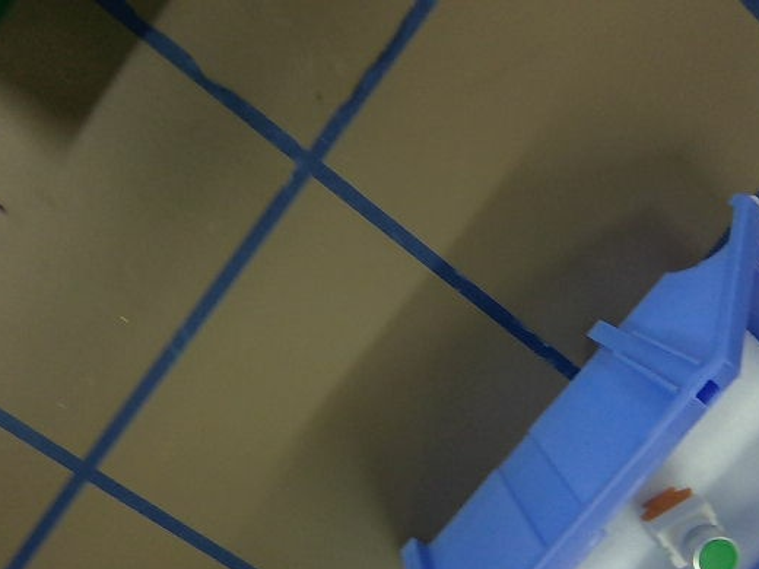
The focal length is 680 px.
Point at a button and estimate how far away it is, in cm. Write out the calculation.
Pixel: (702, 552)
Edges: (694, 559), (737, 559)
Apparent size = 737 - 694 = 43 px
True size ≈ 2.8 cm
Distance = focal length × true size / apparent size = 680 × 2.8 / 43 = 44.3 cm
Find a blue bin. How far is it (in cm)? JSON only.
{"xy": [580, 505], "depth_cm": 32.3}
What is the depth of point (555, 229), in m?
0.43
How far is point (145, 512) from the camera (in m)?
0.45
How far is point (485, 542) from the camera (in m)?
0.39
